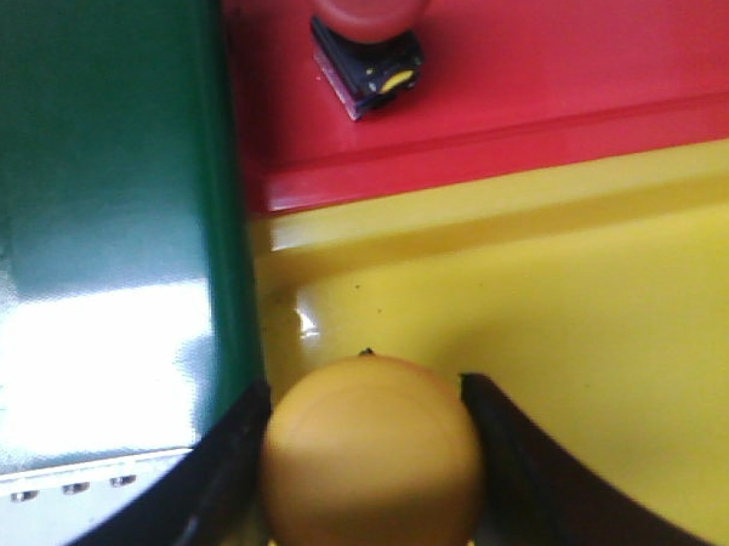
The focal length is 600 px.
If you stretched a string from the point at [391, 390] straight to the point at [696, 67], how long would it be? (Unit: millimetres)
Close to 236 mm.
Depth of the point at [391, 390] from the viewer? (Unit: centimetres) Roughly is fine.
Maybe 10 cm.
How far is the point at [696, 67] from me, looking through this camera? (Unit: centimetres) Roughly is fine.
26 cm from the camera.
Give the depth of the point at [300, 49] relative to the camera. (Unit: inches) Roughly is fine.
I'd estimate 10 in.
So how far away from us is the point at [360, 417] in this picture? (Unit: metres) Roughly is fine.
Looks like 0.09 m.
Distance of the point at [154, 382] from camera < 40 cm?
yes
